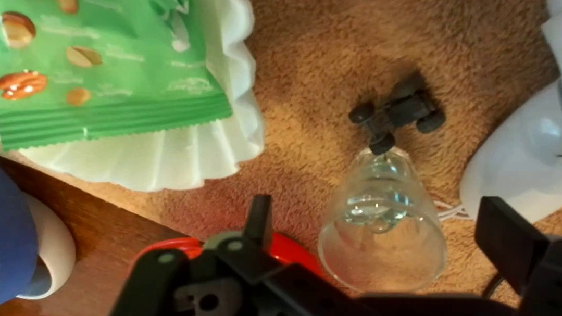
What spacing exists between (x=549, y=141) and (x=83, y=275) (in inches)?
13.33

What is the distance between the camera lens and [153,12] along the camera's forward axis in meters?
0.14

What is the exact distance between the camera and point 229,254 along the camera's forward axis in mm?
110

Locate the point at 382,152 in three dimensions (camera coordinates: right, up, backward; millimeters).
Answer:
(49, 3, -181)

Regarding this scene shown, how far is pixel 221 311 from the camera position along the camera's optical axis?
116 mm

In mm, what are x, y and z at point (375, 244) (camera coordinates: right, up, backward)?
(40, -36, -157)

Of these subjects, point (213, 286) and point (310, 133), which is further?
point (310, 133)

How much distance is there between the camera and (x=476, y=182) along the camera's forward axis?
0.18 m

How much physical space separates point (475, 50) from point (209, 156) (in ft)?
0.41

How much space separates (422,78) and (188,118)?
105mm

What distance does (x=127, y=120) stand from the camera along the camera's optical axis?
15.9 cm

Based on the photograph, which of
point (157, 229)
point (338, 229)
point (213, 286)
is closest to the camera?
point (213, 286)

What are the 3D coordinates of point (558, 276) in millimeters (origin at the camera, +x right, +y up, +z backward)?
(68, -29, -90)

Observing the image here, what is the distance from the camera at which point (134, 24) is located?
0.14 m

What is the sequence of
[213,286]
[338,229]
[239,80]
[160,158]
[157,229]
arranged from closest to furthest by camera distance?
1. [213,286]
2. [239,80]
3. [338,229]
4. [160,158]
5. [157,229]

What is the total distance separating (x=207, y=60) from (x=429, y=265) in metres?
0.12

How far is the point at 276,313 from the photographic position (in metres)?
0.09

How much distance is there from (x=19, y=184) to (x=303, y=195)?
20.8cm

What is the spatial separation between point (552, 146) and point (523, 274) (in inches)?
2.18

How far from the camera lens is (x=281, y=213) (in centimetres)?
23.1

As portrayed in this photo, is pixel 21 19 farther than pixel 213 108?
No

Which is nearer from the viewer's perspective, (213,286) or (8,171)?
(213,286)

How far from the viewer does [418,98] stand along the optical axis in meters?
0.17
